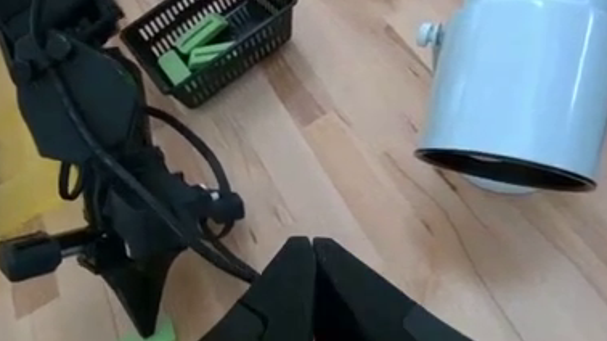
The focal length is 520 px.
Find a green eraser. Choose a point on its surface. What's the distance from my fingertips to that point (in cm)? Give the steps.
Where the fingertips would meet: pixel (312, 258), depth ≈ 10.9 cm
Green eraser: pixel (214, 23), depth ≈ 55.6 cm
Forward = object depth - fingertip depth = 55.6 - 10.9 = 44.7 cm
Right of the fingertips ≈ -6.1 cm
Down from the fingertips ≈ -17.5 cm
Straight-line distance = sqrt(forward^2 + right^2 + down^2) = sqrt(44.7^2 + (-6.1)^2 + (-17.5)^2) = 48.4 cm
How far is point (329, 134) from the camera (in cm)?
47.5
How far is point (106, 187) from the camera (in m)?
0.336
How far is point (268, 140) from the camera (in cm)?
48.9
